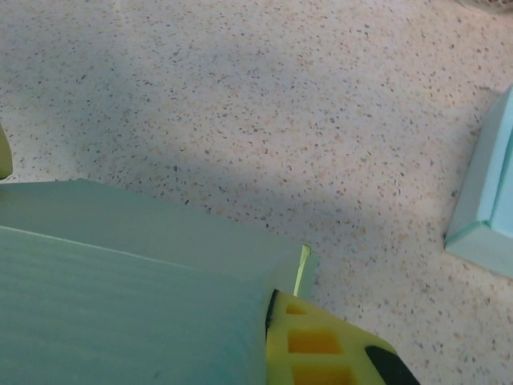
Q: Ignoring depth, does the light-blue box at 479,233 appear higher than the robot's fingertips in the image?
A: Yes.
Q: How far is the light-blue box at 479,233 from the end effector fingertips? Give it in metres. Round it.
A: About 0.14 metres.
